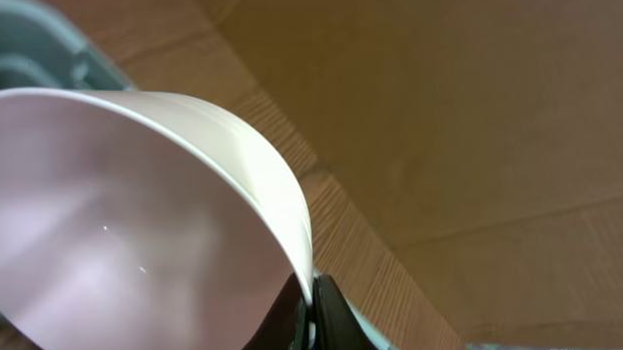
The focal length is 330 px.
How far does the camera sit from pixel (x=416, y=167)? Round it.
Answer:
Roughly 38 centimeters from the viewpoint.
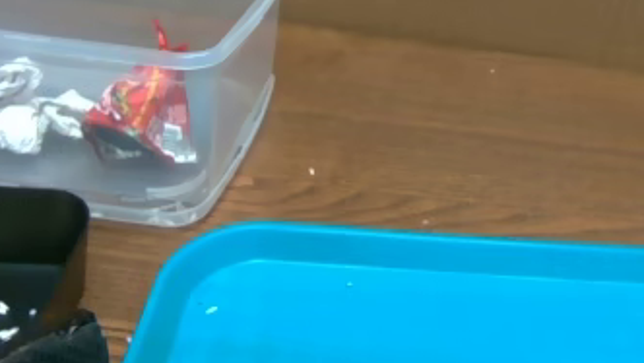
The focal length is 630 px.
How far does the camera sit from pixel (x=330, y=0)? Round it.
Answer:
Roughly 59 centimeters from the viewpoint.
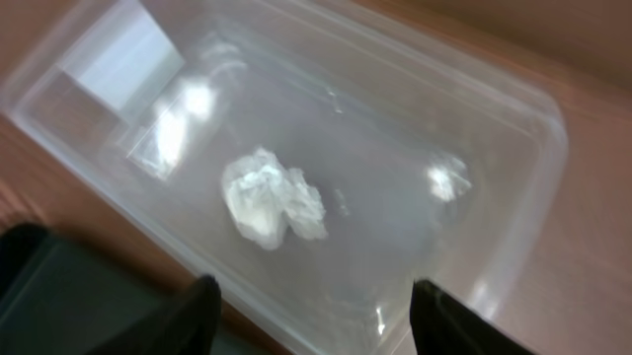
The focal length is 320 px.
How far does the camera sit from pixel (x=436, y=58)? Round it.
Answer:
Roughly 32 centimeters from the viewpoint.
